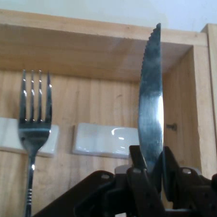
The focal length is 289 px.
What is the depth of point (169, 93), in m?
0.312
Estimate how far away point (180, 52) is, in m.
0.280
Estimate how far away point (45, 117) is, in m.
0.296
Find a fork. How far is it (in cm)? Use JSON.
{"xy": [34, 139], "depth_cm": 28.8}
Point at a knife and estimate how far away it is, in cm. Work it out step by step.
Location: (151, 115)
Endpoints: (139, 109), (162, 109)
Size in the image = 162 − 139 = 23 px
Physical size ≈ 1.4 cm
Depth = focal length × physical size ÷ size in the image = 289 × 1.4 ÷ 23 = 17.6 cm
